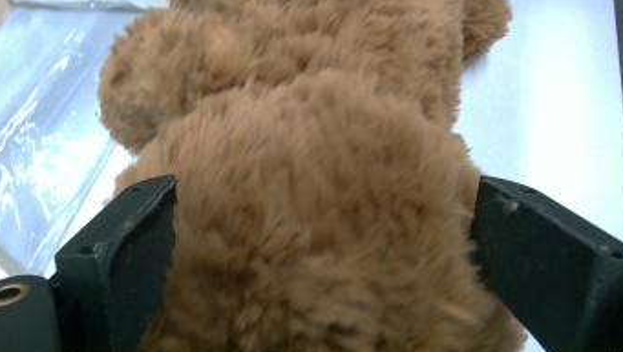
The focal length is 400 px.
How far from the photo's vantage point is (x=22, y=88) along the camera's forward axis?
31.4 cm

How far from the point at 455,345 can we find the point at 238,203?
0.181 feet

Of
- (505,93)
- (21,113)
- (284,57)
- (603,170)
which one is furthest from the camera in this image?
(21,113)

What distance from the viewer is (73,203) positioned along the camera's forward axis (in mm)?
255

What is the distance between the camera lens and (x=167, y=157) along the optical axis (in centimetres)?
9.9

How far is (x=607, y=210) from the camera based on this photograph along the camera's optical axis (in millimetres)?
214

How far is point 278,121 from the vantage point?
0.10m

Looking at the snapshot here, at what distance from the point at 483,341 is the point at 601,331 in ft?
0.08

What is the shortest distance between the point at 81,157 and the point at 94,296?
0.825 ft

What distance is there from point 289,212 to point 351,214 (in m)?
0.01

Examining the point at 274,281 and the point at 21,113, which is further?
the point at 21,113

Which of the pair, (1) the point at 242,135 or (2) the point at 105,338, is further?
(1) the point at 242,135

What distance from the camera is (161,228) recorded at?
8.1 centimetres

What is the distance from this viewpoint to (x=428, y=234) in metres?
0.09

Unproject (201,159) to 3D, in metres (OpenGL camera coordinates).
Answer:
(-0.027, 0.004, -0.096)

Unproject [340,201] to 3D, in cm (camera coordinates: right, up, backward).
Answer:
(0.6, -0.6, -9.0)

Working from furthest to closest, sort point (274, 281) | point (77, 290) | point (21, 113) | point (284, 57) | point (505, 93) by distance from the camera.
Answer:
point (21, 113) → point (505, 93) → point (284, 57) → point (274, 281) → point (77, 290)

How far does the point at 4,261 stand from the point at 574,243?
0.971 feet

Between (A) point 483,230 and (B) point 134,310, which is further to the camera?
(A) point 483,230

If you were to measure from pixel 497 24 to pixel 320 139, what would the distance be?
0.637 feet

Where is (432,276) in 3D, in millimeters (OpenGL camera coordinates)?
(25, -21, -86)

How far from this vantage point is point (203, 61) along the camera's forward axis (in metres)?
0.13

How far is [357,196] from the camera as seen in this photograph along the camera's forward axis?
0.09 m
